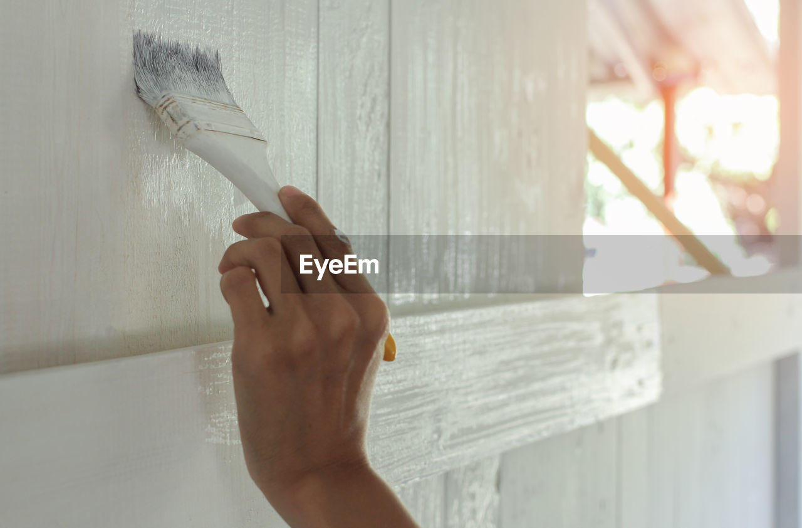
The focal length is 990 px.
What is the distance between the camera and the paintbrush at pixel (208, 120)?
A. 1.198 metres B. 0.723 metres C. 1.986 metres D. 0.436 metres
D
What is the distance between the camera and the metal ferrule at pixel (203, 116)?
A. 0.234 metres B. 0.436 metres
B
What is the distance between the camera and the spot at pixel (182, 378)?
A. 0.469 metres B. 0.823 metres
A
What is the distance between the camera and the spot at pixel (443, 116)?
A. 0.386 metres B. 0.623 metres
B
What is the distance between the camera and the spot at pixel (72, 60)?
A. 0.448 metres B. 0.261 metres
A
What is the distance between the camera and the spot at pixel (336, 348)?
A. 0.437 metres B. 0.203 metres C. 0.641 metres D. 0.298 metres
A
